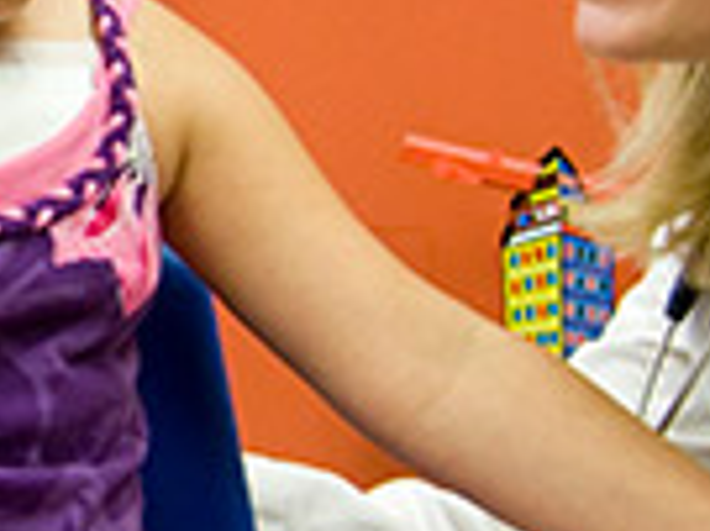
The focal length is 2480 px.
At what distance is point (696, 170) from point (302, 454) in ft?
4.52

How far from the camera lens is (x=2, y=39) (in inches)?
44.5

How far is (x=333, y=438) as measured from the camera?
2.78 metres

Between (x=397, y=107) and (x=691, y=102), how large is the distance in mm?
1293

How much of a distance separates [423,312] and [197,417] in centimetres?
12

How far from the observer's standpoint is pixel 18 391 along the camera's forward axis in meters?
1.09

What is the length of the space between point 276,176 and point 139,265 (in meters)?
0.11

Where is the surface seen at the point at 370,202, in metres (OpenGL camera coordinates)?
(0.01, 0.07, -2.76)

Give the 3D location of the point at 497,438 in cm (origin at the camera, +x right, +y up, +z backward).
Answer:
(7, -8, -120)

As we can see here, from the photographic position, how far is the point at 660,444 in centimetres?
121

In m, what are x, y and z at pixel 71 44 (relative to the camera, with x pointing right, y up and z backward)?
(-0.13, 0.10, -1.14)

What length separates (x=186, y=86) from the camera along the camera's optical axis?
1182 millimetres

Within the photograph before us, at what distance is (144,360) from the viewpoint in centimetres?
122

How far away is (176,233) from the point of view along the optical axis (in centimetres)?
123

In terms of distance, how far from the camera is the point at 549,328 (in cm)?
233

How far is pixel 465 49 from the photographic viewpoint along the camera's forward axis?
2.73 meters
